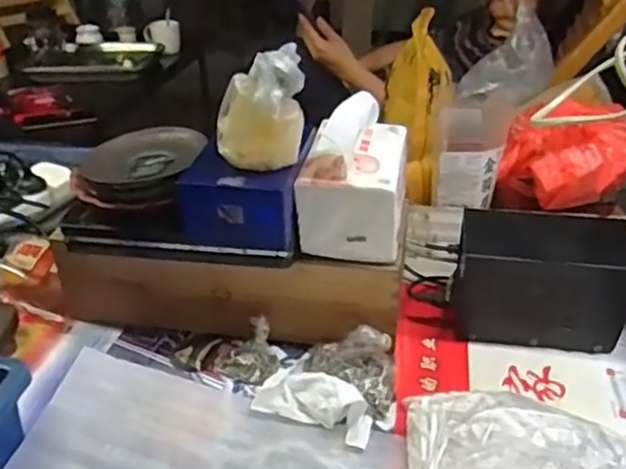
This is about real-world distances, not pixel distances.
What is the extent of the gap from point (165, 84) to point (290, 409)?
1.62 meters

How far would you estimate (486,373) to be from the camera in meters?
0.61

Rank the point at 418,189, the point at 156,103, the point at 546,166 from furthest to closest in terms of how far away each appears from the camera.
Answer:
the point at 156,103, the point at 418,189, the point at 546,166

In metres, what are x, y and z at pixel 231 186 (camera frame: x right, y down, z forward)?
(-0.067, -0.040, 0.542)

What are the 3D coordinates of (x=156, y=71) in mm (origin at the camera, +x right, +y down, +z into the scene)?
(-469, -488, 1962)

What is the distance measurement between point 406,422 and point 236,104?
297mm

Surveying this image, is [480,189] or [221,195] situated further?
[480,189]

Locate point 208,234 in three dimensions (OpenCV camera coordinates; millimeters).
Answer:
(-92, 0, 579)

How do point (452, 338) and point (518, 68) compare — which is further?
point (518, 68)

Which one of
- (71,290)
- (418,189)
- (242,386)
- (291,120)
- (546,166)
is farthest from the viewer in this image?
(418,189)

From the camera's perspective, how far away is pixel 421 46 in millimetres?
891

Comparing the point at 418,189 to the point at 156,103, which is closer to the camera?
the point at 418,189

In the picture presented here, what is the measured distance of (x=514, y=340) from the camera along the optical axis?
64.0 centimetres

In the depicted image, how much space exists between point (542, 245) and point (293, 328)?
0.25m

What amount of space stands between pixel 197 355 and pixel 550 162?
1.677ft

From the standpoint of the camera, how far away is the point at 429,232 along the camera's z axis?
83.1 cm

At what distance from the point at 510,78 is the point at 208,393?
74.1 centimetres

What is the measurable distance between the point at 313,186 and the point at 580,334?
30.0cm

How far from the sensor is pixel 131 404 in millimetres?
557

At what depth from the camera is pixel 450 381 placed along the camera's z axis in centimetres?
60.2

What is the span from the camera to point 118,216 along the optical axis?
0.61m

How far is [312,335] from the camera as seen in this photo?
63.8 centimetres

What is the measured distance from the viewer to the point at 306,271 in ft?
1.97
